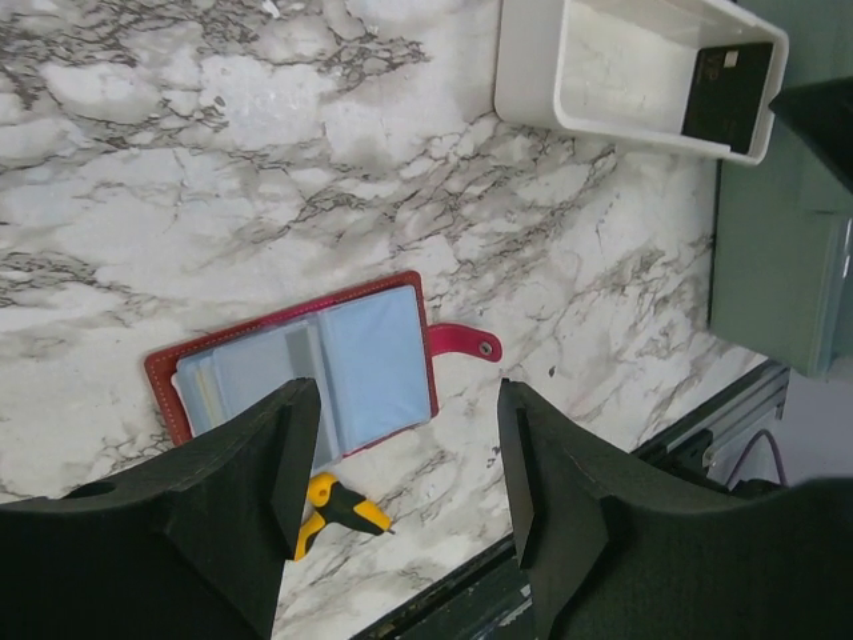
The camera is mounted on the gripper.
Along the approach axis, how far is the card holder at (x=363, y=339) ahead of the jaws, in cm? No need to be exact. About 11 cm.
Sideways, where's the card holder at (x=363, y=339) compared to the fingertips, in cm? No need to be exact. That's 3 cm left.
